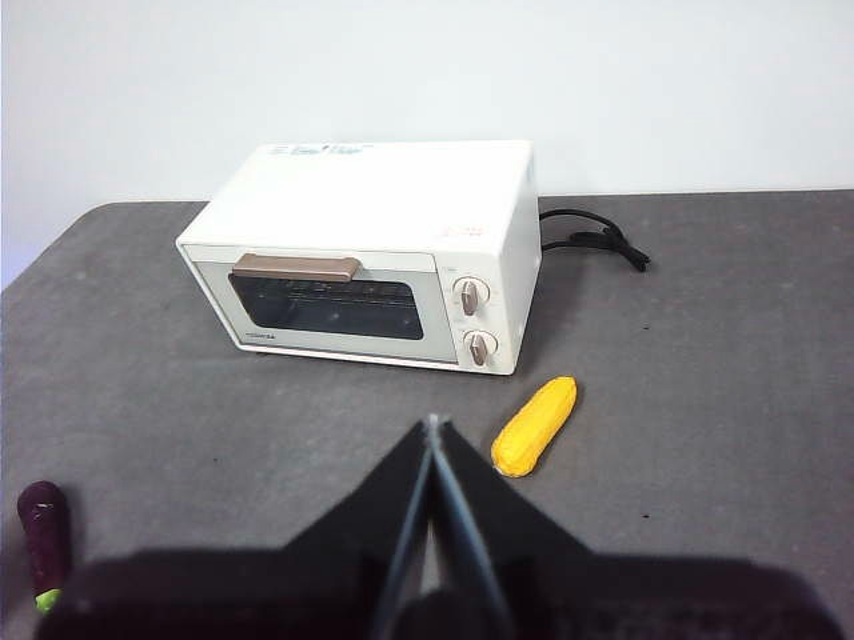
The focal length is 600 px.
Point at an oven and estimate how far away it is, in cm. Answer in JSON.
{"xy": [380, 254], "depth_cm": 58.6}
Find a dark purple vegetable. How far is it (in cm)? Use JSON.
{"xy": [44, 531], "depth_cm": 60.7}
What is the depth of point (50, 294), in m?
0.968
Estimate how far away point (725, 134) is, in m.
0.828
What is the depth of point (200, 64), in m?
0.921
